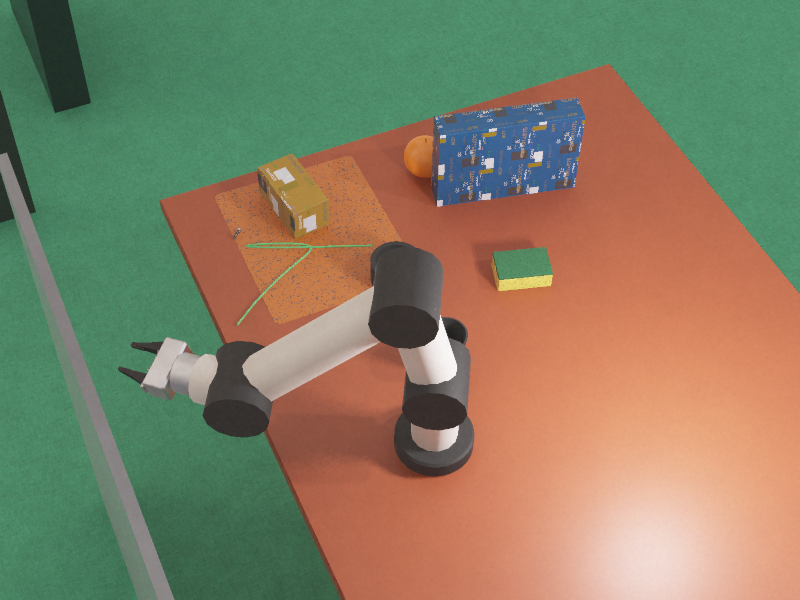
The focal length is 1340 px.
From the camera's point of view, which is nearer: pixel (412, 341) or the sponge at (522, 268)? Pixel (412, 341)
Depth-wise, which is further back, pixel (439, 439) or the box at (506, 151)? The box at (506, 151)
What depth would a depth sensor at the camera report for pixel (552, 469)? 2.17 metres
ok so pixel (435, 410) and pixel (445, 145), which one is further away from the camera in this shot Pixel (445, 145)
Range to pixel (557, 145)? 2.48 metres
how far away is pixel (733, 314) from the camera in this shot 2.38 metres
